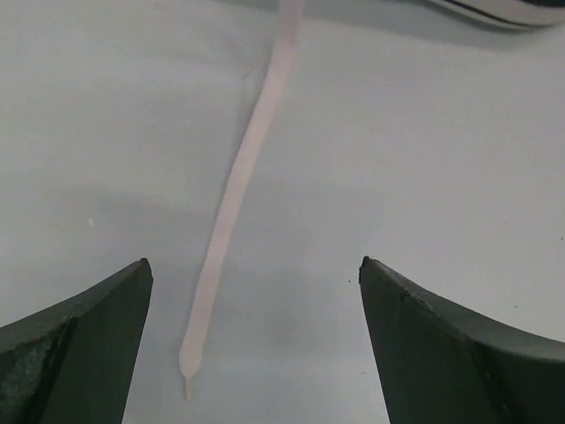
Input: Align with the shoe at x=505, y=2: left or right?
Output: Right
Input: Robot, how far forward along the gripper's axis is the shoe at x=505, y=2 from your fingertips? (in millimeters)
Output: 88 millimeters
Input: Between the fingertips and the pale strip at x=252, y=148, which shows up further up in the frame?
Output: The pale strip at x=252, y=148
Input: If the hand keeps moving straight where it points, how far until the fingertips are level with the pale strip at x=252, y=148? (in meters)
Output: 0.075 meters
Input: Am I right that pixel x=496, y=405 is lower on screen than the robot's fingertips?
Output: Yes
